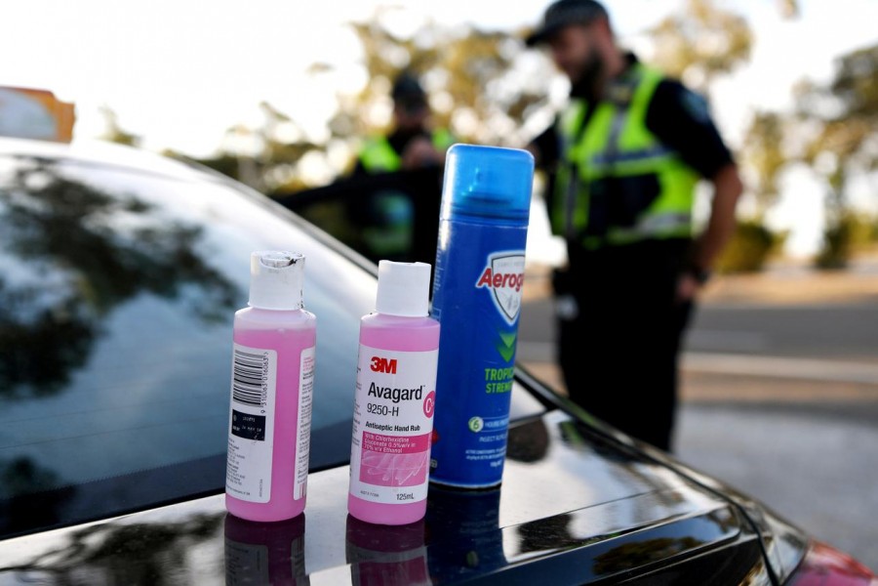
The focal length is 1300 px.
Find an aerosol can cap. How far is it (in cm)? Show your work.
Position in the image: (488, 184)
Opposite edges: (444, 181), (532, 188)
Apparent span = sqrt((532 - 444)^2 + (188 - 181)^2) = 88 px
Actual span ≈ 5.1 cm
Depth = focal length * actual span / apparent span = 1300 * 5.1 / 88 = 75.3 cm
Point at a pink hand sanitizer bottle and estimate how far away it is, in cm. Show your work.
Position in the image: (270, 392)
Opposite edges: (264, 519), (280, 251)
Apparent span = sqrt((280 - 264)^2 + (519 - 251)^2) = 268 px
Actual span ≈ 13.9 cm
Depth = focal length * actual span / apparent span = 1300 * 13.9 / 268 = 67.4 cm
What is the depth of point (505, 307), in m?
0.76
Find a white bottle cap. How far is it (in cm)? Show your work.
Position in the image: (276, 279)
Opposite edges: (275, 309), (277, 250)
Apparent span = sqrt((277 - 275)^2 + (309 - 250)^2) = 59 px
Actual span ≈ 3.1 cm
Depth = focal length * actual span / apparent span = 1300 * 3.1 / 59 = 68.3 cm
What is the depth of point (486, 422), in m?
0.75
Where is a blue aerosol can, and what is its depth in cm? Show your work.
Position in the image: (477, 308)
Opposite edges: (465, 486), (489, 146)
Apparent span = sqrt((489 - 465)^2 + (486 - 146)^2) = 341 px
Actual span ≈ 19.7 cm
Depth = focal length * actual span / apparent span = 1300 * 19.7 / 341 = 75.1 cm
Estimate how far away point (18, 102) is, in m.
0.95
